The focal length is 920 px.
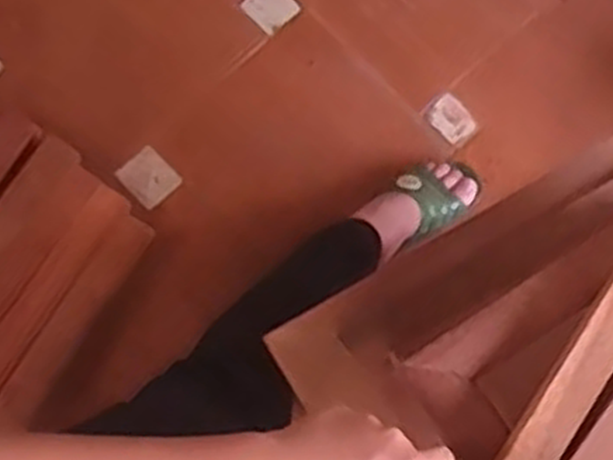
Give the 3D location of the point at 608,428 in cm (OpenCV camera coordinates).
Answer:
(20.3, 13.5, 61.7)

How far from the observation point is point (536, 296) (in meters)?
0.680

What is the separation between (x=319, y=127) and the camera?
1.327 meters

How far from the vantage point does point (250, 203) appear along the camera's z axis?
1.298 m

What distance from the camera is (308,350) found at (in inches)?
28.15

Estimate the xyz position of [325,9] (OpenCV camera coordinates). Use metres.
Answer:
(0.026, -0.315, 1.395)

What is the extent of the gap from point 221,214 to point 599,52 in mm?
583

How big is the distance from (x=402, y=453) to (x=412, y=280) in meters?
0.214

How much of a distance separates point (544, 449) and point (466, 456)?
0.056 meters

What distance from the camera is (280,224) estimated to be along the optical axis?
129.3 centimetres

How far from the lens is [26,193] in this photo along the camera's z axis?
4.069 ft

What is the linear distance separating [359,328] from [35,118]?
756mm

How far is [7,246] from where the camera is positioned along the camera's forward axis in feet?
3.968

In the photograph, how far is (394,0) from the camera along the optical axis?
1.402 metres

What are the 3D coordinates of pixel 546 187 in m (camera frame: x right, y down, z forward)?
(0.195, -0.031, 0.770)

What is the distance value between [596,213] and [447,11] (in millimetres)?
706

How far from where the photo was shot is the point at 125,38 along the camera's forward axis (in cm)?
137.0

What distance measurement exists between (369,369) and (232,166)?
643 mm
